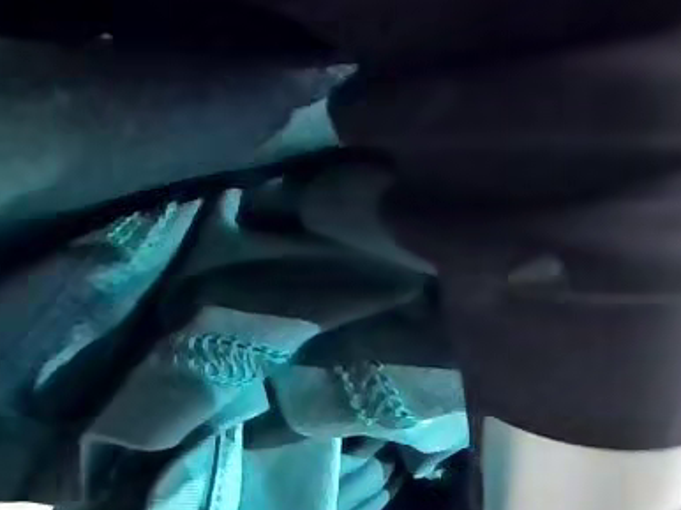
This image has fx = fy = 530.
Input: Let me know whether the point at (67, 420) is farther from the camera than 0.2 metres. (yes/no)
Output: no
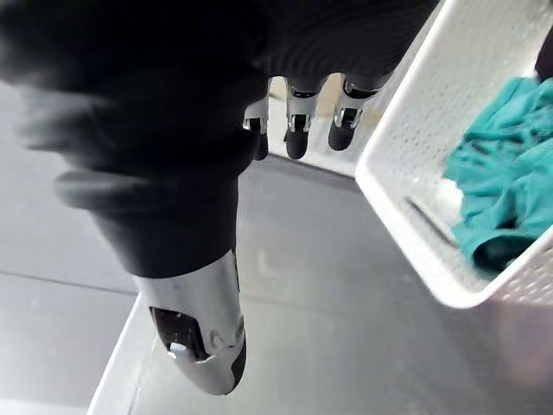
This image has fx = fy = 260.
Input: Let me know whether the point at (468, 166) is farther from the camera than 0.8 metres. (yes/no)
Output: no
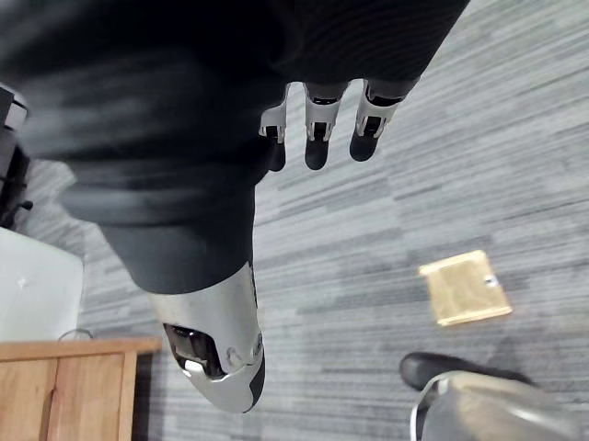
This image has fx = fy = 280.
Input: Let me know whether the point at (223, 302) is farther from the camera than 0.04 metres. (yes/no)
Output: yes
